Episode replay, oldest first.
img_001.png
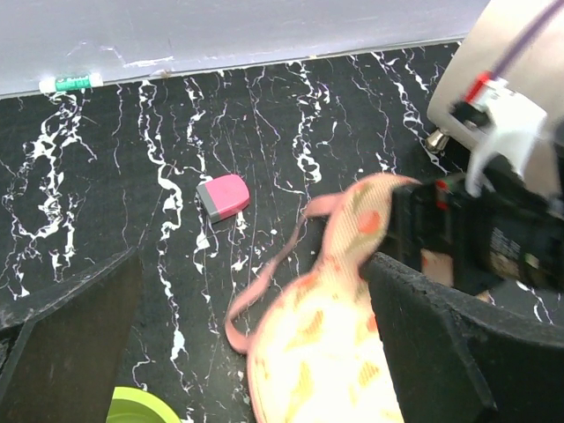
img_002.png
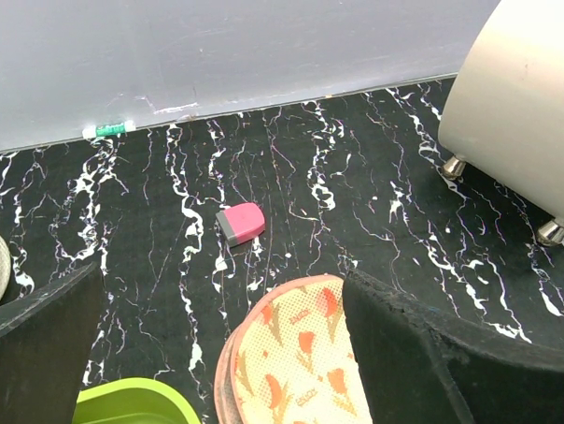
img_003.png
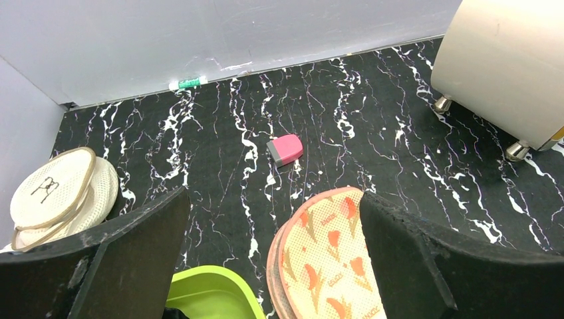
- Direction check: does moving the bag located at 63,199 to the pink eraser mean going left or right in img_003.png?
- Right.
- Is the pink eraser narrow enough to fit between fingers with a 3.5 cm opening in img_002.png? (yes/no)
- No.
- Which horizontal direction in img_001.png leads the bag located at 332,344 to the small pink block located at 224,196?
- Left.
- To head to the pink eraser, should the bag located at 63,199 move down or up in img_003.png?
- Up.
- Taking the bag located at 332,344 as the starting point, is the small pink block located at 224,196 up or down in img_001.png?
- Up.
